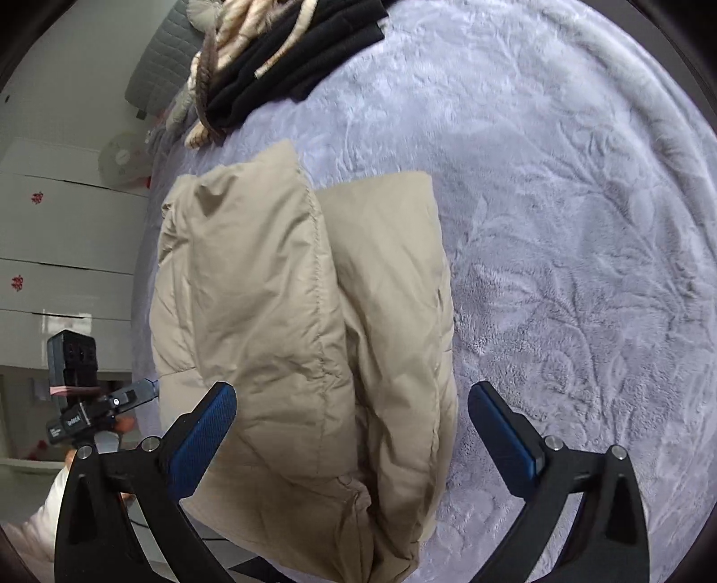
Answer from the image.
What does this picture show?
An open gripper is over a bed with a soft pale cover, where a folded beige padded garment lies near a dark pile of clothing, with white cabinets off to the side.
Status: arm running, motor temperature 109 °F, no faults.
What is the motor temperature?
109 °F
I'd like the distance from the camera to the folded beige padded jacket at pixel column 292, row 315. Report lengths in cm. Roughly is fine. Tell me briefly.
Depth: 11 centimetres.
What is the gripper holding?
Nothing; its jaws are open
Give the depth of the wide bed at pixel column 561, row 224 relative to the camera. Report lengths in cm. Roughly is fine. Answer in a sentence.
The depth is 12 centimetres.
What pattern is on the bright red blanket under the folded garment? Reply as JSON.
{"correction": "The blanket is not bright red; it is a pale purple-grey.", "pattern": "embossed leaves"}
